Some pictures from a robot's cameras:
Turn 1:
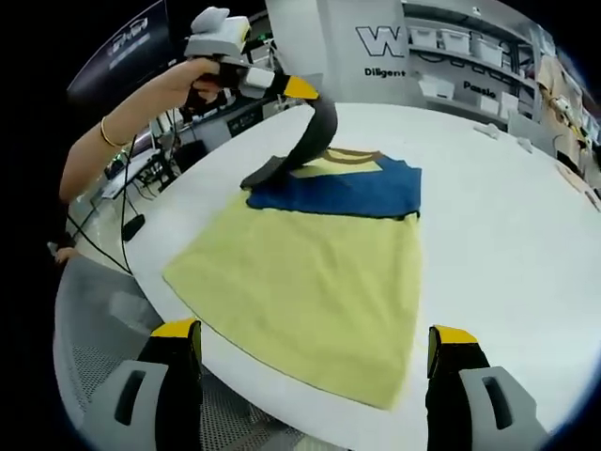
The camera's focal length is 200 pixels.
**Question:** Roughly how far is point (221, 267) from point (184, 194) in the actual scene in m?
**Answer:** 0.343

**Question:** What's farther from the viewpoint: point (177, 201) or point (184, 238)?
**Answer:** point (177, 201)

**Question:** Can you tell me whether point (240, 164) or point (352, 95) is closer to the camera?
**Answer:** point (240, 164)

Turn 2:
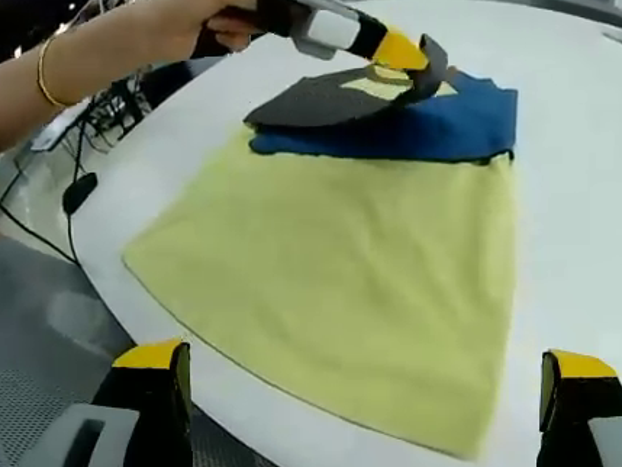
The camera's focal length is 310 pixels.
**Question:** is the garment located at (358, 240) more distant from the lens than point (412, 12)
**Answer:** No.

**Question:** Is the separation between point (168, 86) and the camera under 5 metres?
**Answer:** Yes.

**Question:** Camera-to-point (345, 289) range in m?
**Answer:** 0.208

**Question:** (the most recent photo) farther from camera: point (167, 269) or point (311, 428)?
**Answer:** point (167, 269)

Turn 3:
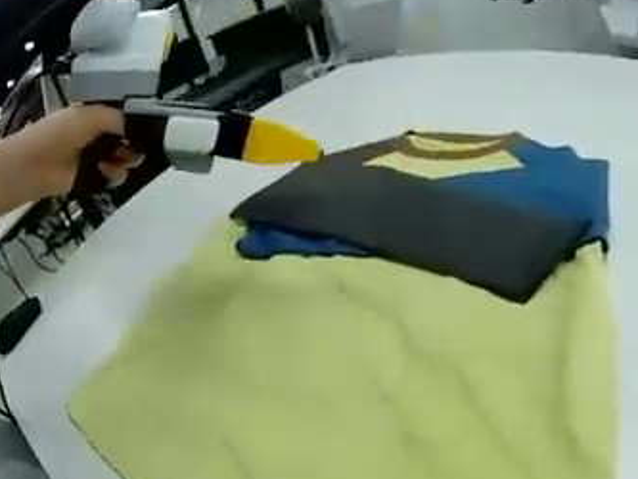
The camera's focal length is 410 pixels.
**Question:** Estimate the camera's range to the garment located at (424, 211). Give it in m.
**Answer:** 0.306

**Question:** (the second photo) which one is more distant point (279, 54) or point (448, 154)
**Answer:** point (279, 54)

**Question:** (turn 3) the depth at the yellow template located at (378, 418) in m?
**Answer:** 0.176

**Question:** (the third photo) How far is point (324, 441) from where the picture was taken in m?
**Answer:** 0.175

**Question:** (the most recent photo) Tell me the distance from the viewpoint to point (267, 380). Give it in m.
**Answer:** 0.221

